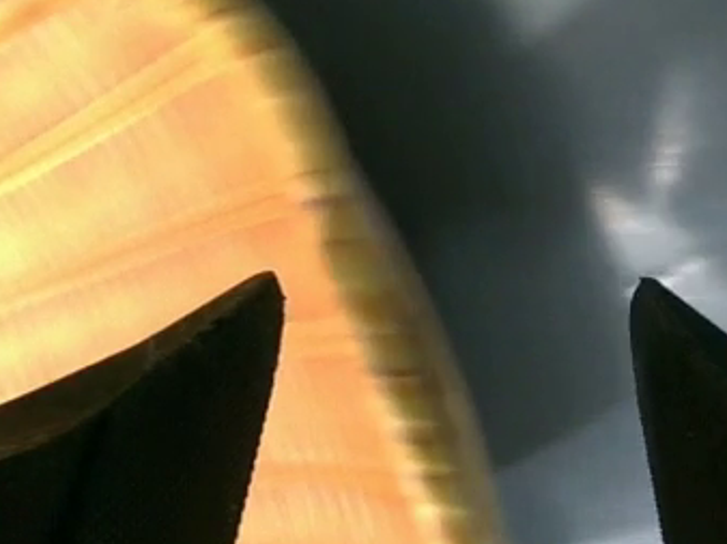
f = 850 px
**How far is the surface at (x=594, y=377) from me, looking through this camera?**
Approximately 21.8 cm

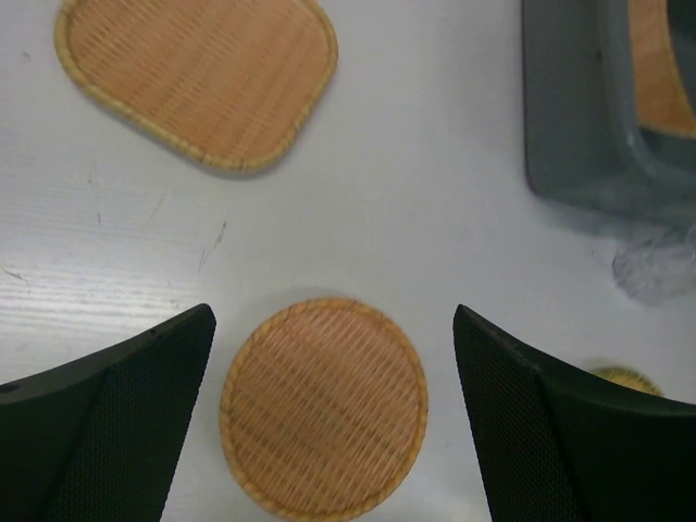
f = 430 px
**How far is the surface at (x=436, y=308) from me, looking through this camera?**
Approximately 41.8 cm

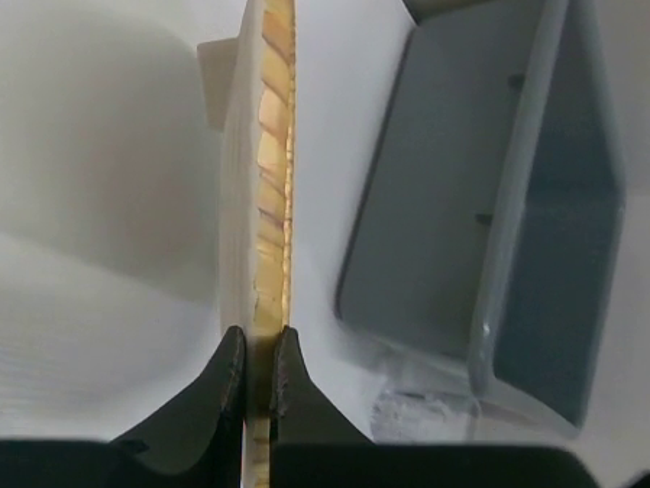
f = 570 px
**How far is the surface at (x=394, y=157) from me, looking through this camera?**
Approximately 50.6 cm

